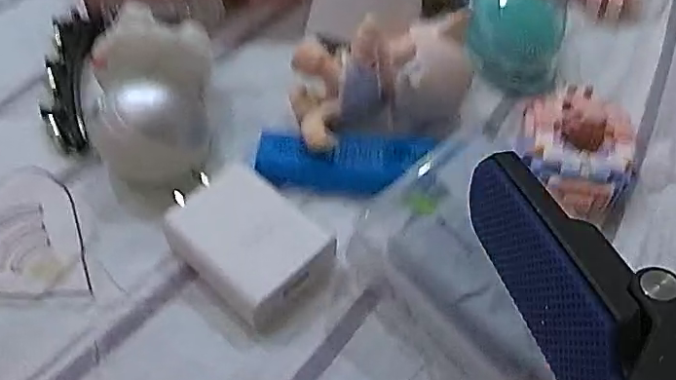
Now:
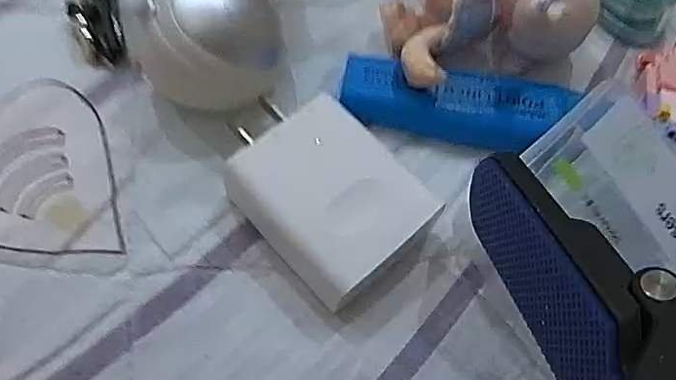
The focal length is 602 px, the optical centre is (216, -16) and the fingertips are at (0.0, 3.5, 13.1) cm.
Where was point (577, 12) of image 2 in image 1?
[440, 77]
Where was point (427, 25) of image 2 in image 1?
[323, 102]
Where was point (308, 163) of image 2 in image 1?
[223, 215]
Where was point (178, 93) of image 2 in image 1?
[127, 170]
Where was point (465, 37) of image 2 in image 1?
[359, 108]
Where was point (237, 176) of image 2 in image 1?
[172, 230]
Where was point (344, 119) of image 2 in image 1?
[256, 181]
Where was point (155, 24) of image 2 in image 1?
[104, 119]
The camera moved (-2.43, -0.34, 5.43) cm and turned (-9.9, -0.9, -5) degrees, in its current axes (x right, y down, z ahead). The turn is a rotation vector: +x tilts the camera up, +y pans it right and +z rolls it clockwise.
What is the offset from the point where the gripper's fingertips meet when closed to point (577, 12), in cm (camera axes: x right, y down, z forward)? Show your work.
Match in image 1: (440, 77)
Lens distortion: too large to triangulate
Depth by eye: about 17.1 cm
Right of the camera: about 11.8 cm
Down from the camera: about 0.9 cm
From the fingertips = (right, down, depth) - fingertips = (11.8, 0.9, 17.1) - (0.0, 3.5, 13.1) = (11.8, -2.6, 4.0) cm
If I closed now, would that point be between the fingertips? no
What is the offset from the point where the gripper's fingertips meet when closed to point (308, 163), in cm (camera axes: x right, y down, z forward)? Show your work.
Match in image 1: (223, 215)
Lens distortion: small
With the camera's turn undone = (223, 215) rotated by (9.9, 0.9, 5) degrees = (217, 102)
Disparity in x = 217 - 308 = -91 px
Pixels from centre = 217 - 216 = 1 px
Depth = (focal length * move right - pixels from centre * move ahead) / disparity = (602 * (-2.43) - 1 * 5.43) / (-91) = (-1462.86 - 5.43) / (-91) = -1468.29 / (-91) = 16.1 cm
Right of the camera: about 2.6 cm
Down from the camera: about 5.0 cm
From the fingertips = (right, down, depth) - fingertips = (2.6, 5.0, 16.1) - (0.0, 3.5, 13.1) = (2.6, 1.5, 3.0) cm
If I closed now, would that point be between the fingertips? no
